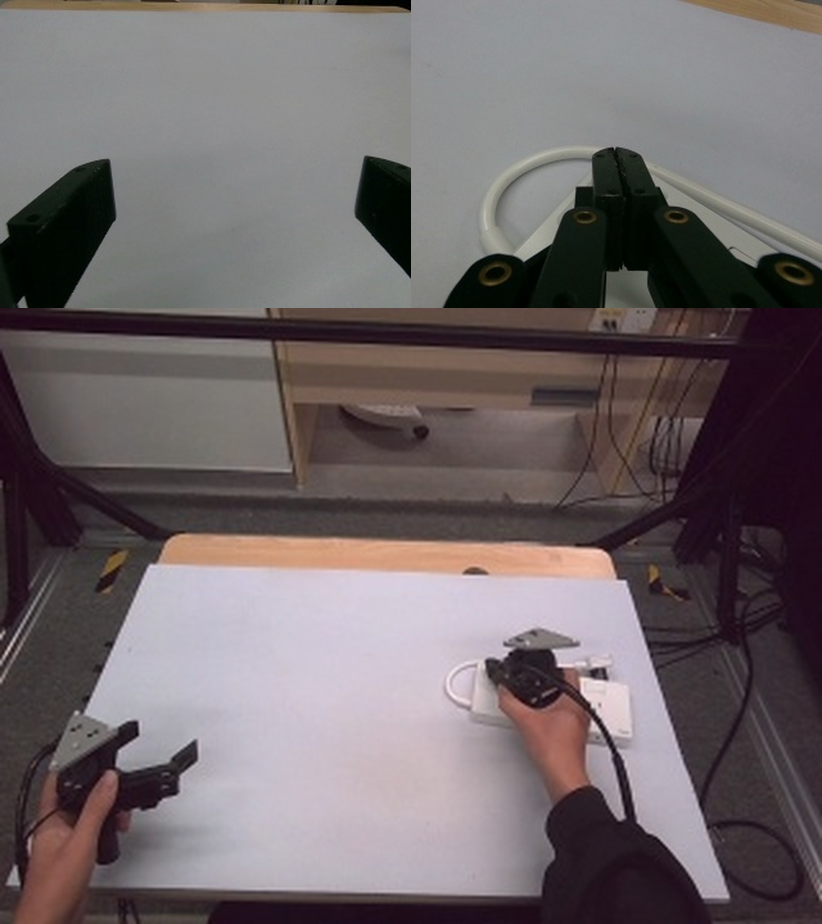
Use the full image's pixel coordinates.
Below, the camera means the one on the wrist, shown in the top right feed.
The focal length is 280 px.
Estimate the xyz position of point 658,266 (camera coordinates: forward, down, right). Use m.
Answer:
(0.072, 0.029, 0.010)

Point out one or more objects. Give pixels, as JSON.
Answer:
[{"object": "white cable", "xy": [510, 176]}]

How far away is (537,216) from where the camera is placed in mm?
133

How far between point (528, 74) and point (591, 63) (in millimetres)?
46

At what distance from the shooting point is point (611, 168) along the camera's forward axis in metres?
0.092

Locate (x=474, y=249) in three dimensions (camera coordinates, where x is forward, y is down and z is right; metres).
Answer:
(0.121, 0.044, -0.065)

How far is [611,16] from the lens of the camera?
23.9 centimetres

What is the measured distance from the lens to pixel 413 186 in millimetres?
136

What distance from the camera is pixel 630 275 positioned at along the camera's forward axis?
10.8 cm

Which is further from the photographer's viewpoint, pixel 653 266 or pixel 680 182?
pixel 680 182

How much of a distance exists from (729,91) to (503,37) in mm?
173

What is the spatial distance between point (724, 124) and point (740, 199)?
0.164 feet

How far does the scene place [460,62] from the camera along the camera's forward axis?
0.642 feet

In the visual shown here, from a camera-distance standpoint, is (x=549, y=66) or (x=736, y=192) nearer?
(x=736, y=192)

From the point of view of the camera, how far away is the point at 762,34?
231 millimetres

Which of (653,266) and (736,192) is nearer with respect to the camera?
(653,266)

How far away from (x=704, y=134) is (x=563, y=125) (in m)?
0.083

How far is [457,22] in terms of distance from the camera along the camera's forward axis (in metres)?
0.226
